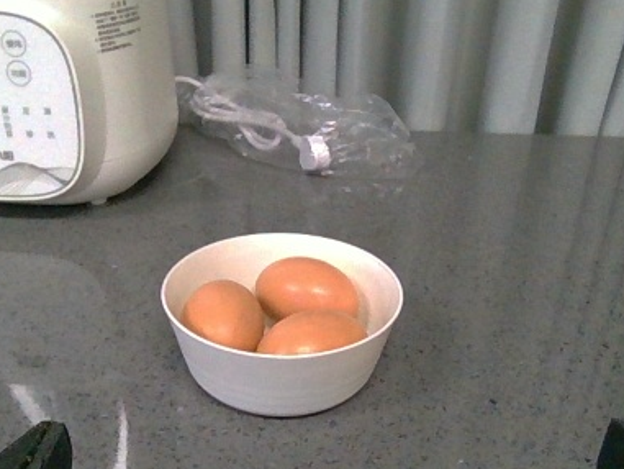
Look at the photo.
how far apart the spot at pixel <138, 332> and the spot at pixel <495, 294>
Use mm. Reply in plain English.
The spot at pixel <495, 294> lies at a distance from the spot at pixel <138, 332> of about 225 millimetres.

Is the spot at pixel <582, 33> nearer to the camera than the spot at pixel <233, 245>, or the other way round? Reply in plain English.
The spot at pixel <233, 245> and the spot at pixel <582, 33> differ in depth, and the closer of them is the spot at pixel <233, 245>.

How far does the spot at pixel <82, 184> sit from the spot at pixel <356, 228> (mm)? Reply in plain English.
In the real scene, the spot at pixel <356, 228> and the spot at pixel <82, 184> are separated by 209 millimetres, point to point.

